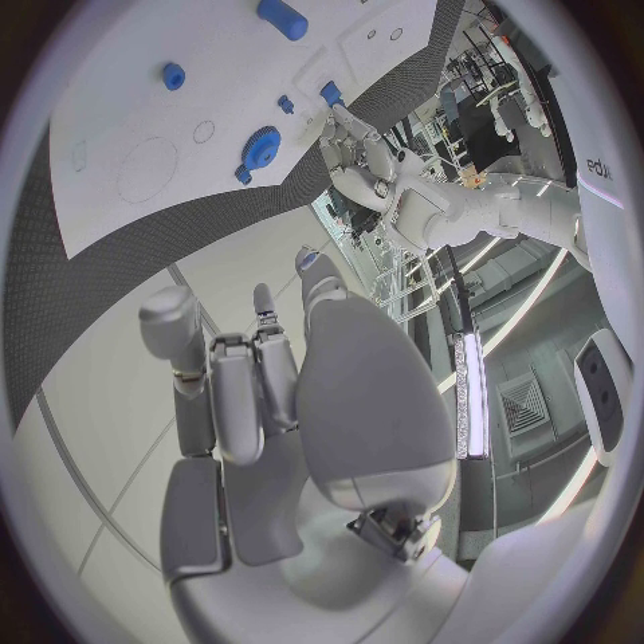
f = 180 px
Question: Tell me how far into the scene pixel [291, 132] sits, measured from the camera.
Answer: In this image, the depth of pixel [291, 132] is roughly 0.235 m.

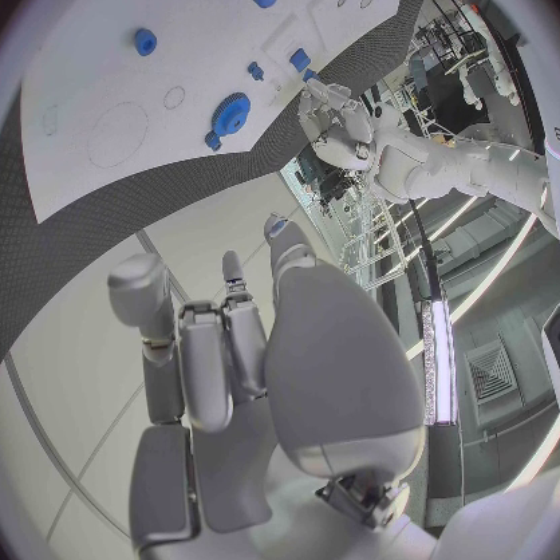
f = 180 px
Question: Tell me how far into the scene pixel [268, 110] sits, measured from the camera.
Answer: In this image, the depth of pixel [268, 110] is roughly 0.295 m.

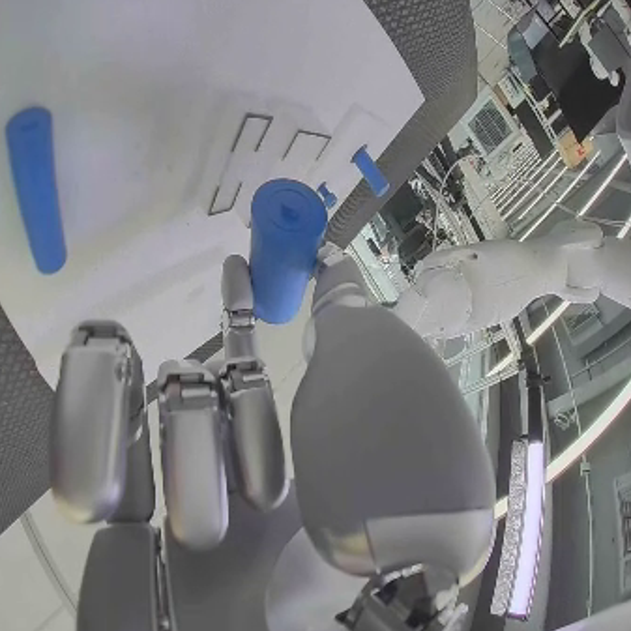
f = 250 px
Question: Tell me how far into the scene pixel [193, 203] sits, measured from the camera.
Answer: In this image, the depth of pixel [193, 203] is roughly 0.131 m.

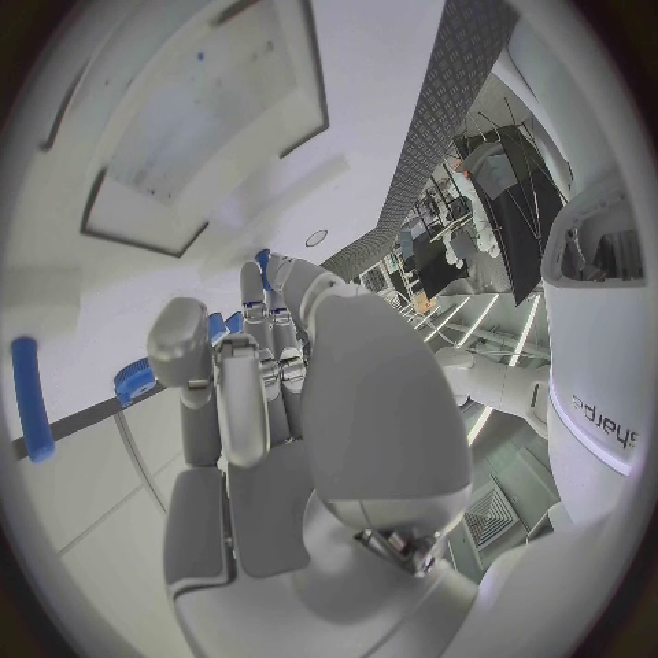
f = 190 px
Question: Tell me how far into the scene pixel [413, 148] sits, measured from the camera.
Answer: In this image, the depth of pixel [413, 148] is roughly 0.111 m.

